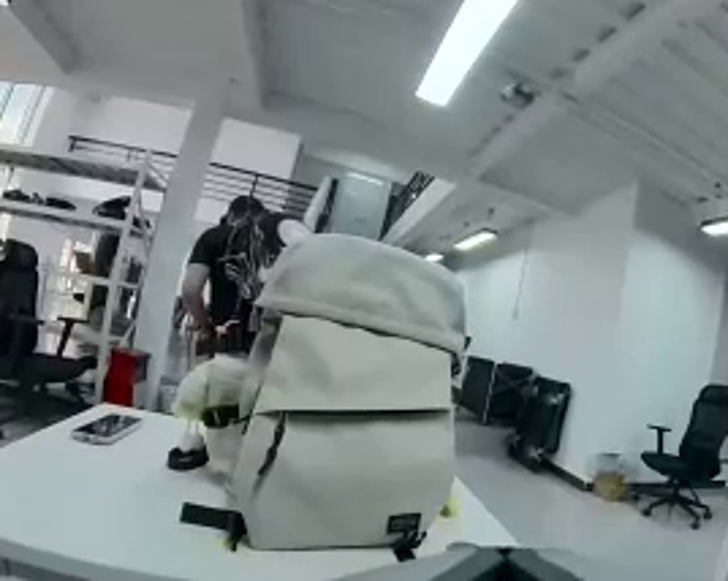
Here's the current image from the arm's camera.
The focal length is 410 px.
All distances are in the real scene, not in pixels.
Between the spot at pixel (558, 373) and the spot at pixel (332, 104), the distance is 10.6ft.
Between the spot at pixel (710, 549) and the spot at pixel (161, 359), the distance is 14.2ft.
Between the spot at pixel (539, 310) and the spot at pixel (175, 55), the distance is 13.4ft.
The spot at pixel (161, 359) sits 11.0ft from the camera.
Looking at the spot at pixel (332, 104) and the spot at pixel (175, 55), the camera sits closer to the spot at pixel (175, 55).
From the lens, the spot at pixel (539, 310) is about 13.4ft away.
